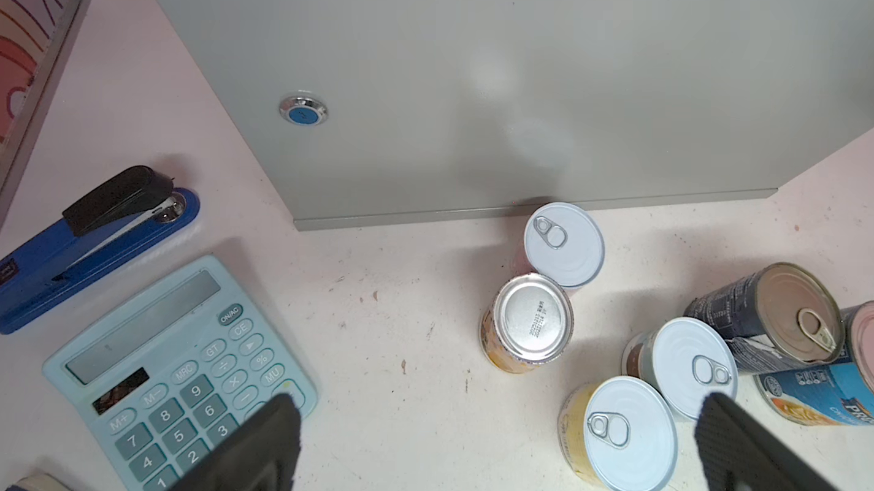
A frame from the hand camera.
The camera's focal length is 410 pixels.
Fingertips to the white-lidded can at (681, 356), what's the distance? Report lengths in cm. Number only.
30.1
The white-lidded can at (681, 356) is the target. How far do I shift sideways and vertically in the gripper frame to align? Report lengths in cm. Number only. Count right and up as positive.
[15.4, -18.4]
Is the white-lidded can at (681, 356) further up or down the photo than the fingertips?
up
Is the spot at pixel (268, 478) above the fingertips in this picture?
no
